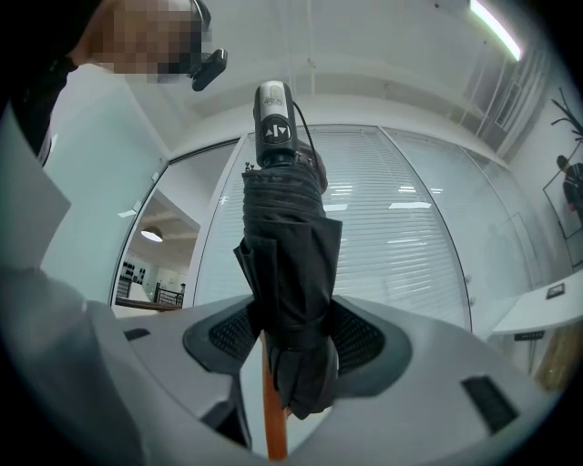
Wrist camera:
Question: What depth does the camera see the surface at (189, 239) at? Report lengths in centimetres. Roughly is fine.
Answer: 361 centimetres.

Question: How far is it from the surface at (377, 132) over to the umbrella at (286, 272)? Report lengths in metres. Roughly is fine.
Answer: 1.26 metres.

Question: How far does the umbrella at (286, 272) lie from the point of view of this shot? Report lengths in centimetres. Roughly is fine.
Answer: 8 centimetres.

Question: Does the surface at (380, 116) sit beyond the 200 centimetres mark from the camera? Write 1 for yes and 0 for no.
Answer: 0

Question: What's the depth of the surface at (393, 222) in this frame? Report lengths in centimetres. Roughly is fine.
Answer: 47 centimetres.

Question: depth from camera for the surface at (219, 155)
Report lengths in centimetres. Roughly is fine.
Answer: 113 centimetres.

